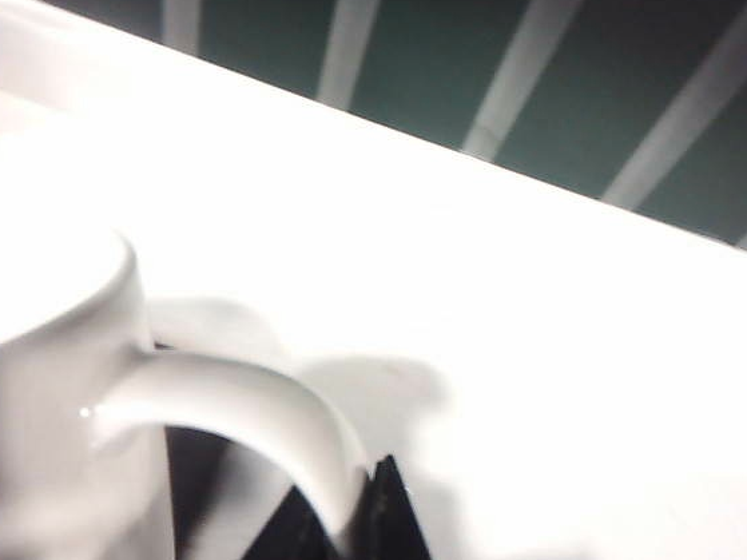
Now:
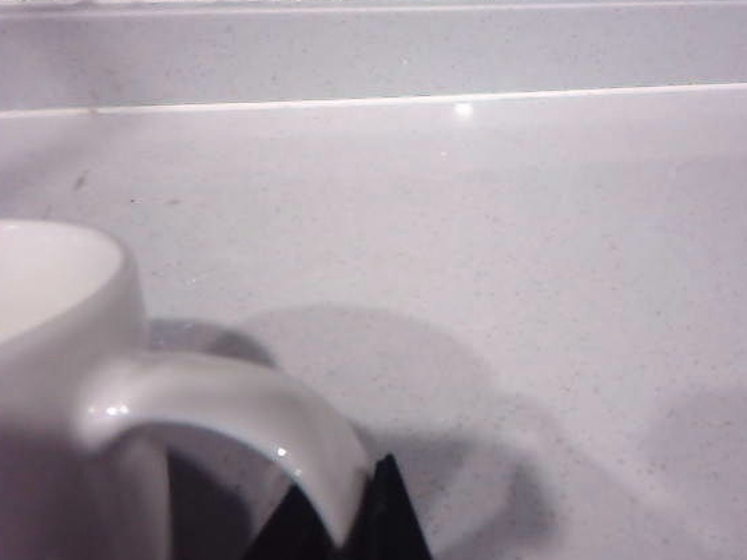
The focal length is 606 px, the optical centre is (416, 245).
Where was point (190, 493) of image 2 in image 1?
out of view
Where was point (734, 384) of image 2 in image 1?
out of view
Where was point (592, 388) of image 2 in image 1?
out of view
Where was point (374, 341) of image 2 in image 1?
out of view
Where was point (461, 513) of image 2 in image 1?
out of view
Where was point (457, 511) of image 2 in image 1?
out of view
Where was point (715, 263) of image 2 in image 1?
out of view
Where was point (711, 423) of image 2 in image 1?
out of view
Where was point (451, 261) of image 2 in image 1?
out of view
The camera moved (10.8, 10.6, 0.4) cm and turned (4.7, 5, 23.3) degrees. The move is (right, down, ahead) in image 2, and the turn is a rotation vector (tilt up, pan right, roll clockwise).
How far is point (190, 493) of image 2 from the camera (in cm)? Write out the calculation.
In image 1: out of view, so can't triangulate
Depth ≈ 16.9 cm
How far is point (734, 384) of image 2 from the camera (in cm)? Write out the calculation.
In image 1: out of view, so can't triangulate
Depth ≈ 20.8 cm
